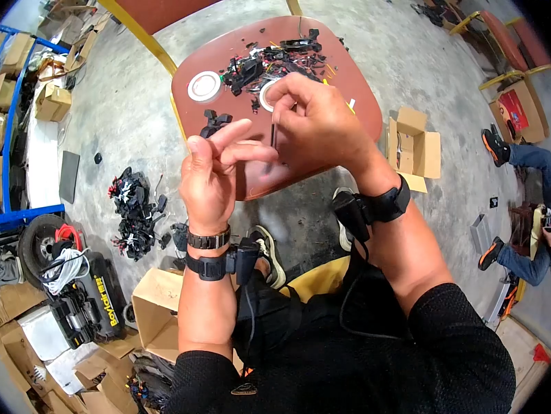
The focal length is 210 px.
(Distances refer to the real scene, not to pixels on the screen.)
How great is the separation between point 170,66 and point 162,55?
0.141 feet

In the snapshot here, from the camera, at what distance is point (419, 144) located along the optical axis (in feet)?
2.337

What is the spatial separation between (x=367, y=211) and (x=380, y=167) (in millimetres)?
59

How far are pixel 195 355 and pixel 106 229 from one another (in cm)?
107.9

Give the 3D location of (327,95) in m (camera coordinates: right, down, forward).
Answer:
(0.055, -0.115, 0.192)

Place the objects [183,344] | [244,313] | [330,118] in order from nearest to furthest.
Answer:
[330,118] < [183,344] < [244,313]

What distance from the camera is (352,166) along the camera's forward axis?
8.70 inches

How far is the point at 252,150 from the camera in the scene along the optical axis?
0.227 metres

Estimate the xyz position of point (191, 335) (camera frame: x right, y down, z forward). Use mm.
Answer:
(-128, 201, 268)

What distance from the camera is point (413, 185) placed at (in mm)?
685

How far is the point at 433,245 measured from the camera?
0.225 metres

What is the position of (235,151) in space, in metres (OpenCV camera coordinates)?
(-0.045, -0.062, 0.231)

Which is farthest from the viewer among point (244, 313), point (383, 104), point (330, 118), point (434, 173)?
point (383, 104)

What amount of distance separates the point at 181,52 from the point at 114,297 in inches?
54.84

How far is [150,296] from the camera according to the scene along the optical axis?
0.605 meters

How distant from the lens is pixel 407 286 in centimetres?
24.2

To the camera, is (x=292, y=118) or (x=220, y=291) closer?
(x=292, y=118)

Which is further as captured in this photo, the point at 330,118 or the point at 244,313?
the point at 244,313

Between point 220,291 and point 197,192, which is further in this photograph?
point 220,291

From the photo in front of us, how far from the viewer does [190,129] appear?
386 mm

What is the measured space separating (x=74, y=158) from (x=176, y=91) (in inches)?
46.30

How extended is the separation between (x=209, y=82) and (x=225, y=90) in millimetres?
39

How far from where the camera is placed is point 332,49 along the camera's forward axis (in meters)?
0.345
